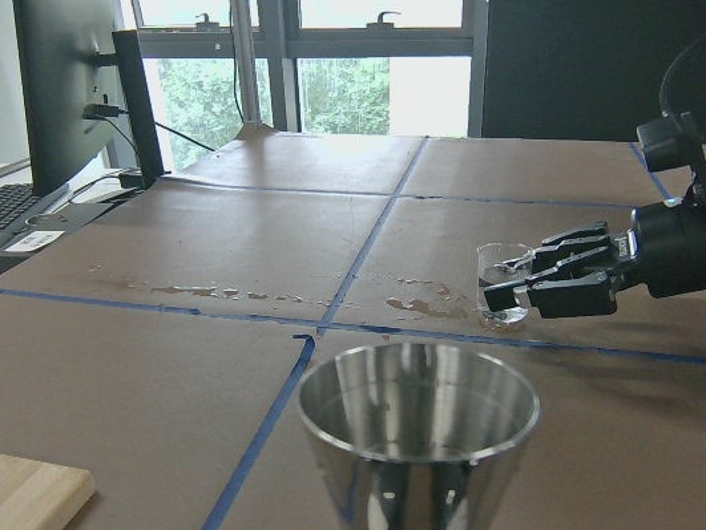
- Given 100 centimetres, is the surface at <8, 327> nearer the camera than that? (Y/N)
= Y
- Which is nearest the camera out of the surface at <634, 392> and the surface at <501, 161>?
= surface at <634, 392>
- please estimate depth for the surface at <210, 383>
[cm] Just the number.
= 51.2
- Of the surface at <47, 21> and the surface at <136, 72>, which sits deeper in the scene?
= surface at <136, 72>
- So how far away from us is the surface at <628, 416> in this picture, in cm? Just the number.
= 45.5
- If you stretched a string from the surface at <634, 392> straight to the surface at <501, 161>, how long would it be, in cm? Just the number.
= 69.5
